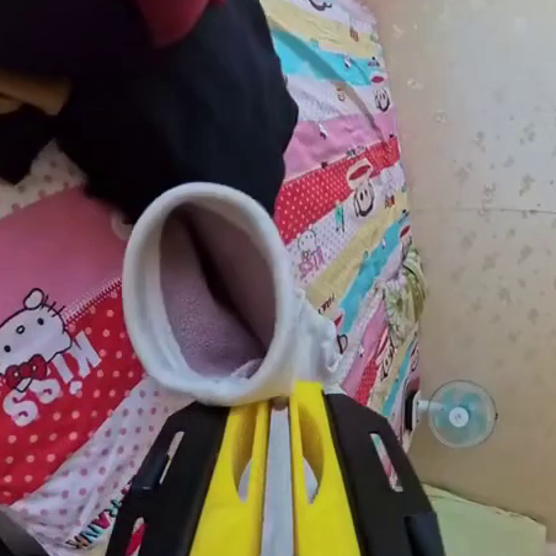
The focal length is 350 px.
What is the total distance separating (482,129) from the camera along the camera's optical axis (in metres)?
1.119

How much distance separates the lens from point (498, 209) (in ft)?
3.899

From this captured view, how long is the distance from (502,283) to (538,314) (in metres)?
0.211

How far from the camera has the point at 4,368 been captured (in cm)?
22.2

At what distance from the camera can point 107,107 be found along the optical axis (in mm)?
243

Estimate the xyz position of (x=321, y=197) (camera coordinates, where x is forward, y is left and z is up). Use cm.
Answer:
(71.6, -8.7, 16.7)

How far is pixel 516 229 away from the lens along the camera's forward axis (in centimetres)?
117.6

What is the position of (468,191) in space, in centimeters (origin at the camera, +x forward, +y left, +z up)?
(122.7, -70.6, 36.9)

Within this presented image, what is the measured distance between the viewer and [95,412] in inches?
11.09

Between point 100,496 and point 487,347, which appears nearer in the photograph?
point 100,496

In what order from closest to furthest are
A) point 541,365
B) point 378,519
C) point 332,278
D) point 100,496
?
point 378,519 < point 100,496 < point 332,278 < point 541,365

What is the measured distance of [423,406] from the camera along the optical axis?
1437mm

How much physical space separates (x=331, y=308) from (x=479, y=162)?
91.4 centimetres

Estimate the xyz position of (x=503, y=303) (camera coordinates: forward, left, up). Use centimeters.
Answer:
(129.1, -94.2, -5.0)

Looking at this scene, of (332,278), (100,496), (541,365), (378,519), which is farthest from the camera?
(541,365)

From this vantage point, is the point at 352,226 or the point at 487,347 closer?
the point at 352,226

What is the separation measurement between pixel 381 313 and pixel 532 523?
192.4cm

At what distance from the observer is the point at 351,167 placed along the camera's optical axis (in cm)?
86.7

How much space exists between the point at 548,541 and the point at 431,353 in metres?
1.832

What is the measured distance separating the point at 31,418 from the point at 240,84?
355 mm

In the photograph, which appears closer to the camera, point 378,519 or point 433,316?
point 378,519

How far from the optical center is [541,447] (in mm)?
1373

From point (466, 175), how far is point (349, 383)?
3.031 ft
